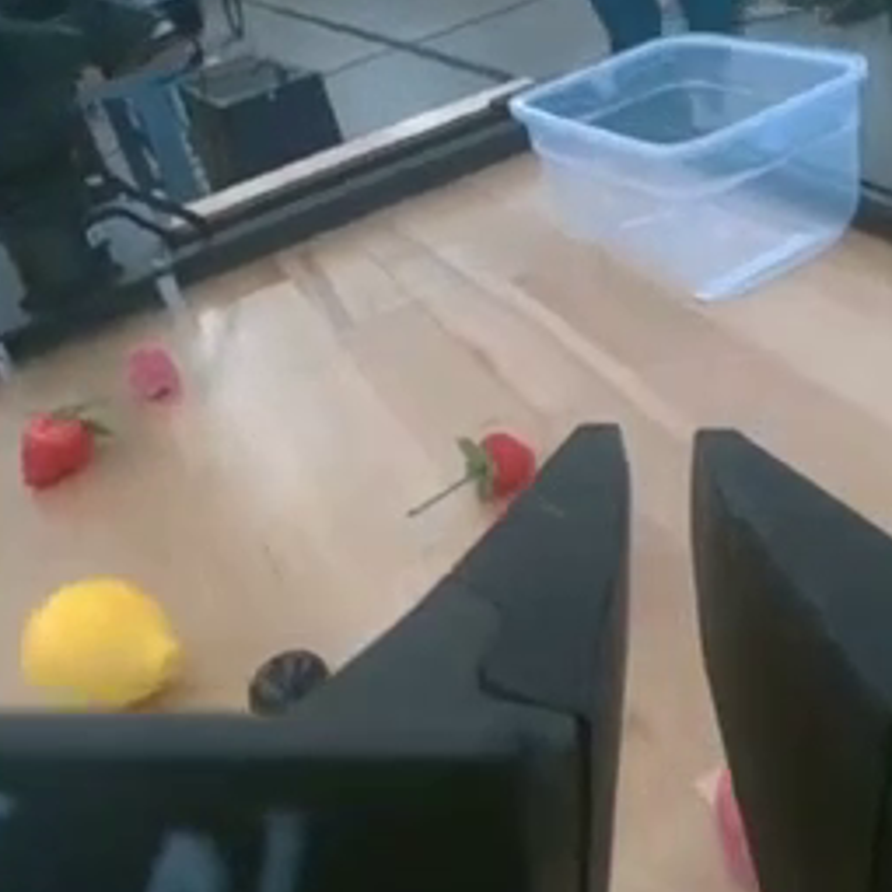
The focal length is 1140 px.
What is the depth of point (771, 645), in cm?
8.2
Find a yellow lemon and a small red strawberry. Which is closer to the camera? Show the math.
Yellow lemon: pixel (99, 652), depth ≈ 37.4 cm
Small red strawberry: pixel (498, 459), depth ≈ 45.7 cm
Comparison: 37.4 < 45.7
Answer: yellow lemon
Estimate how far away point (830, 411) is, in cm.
45.1
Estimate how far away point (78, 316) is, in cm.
71.2
